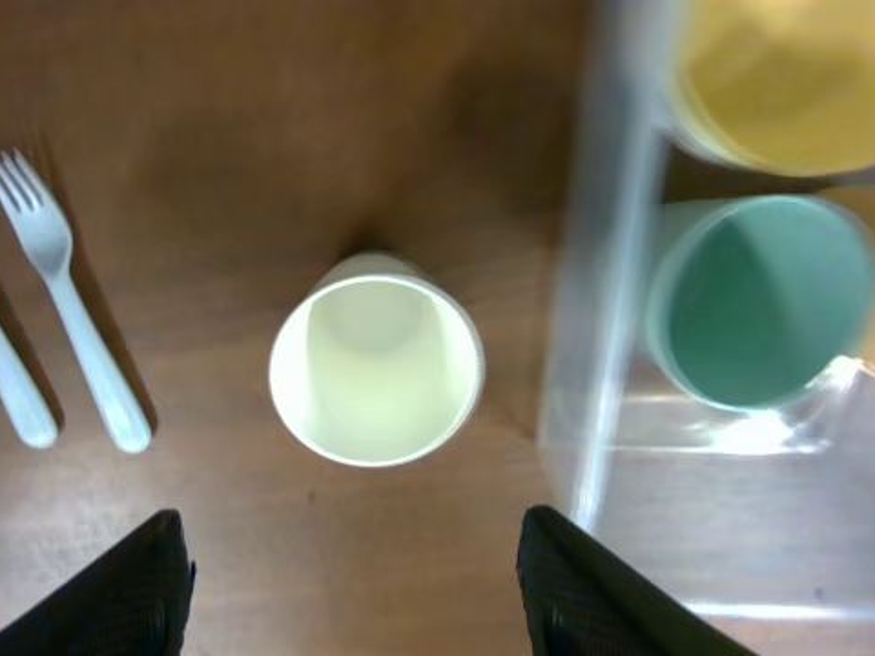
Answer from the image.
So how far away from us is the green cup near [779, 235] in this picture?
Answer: 19.6 centimeters
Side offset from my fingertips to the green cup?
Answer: 14.0 centimeters to the right
